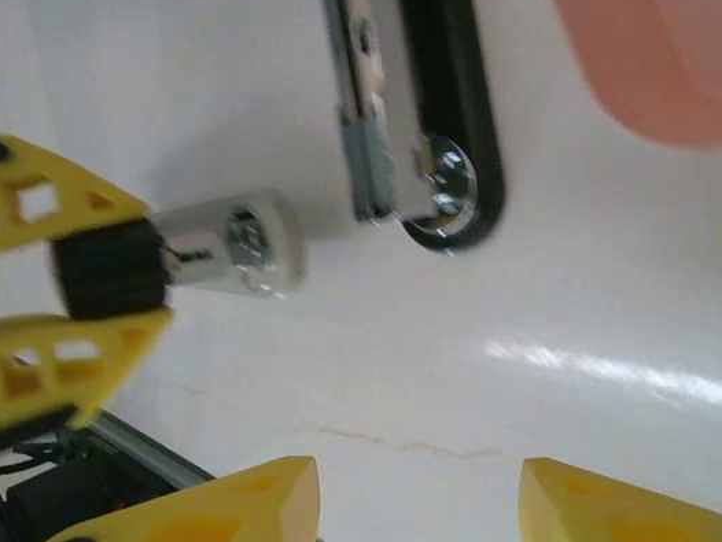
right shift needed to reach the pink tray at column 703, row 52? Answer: yes
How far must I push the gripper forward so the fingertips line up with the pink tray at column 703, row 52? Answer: 2.3 inches
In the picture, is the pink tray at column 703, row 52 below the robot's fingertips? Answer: no
